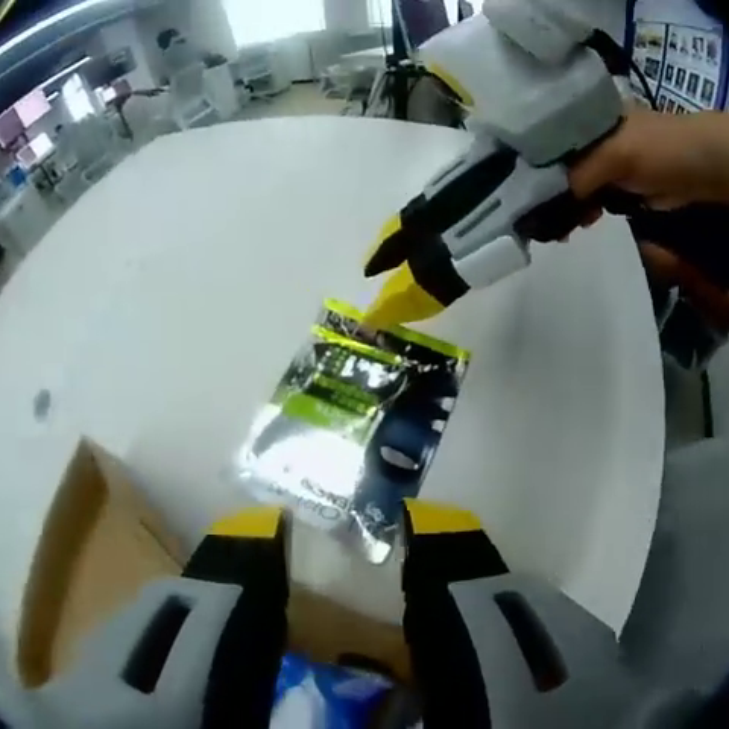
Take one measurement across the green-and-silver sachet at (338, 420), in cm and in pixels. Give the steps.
Actual size: about 11.9 cm
Endpoints: (275, 392), (430, 461)
Apparent size = sqrt((430 - 275)^2 + (461 - 392)^2) = 170 px
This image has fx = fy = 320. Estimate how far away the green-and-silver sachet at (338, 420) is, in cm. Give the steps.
Depth = focal length * actual size / apparent size = 320 * 11.9 / 170 = 22.4 cm
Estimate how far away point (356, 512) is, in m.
0.185
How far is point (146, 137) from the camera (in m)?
1.838
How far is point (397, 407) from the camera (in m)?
0.215
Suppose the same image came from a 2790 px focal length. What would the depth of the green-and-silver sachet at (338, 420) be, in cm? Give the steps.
Depth = focal length * actual size / apparent size = 2790 * 11.9 / 170 = 195.3 cm
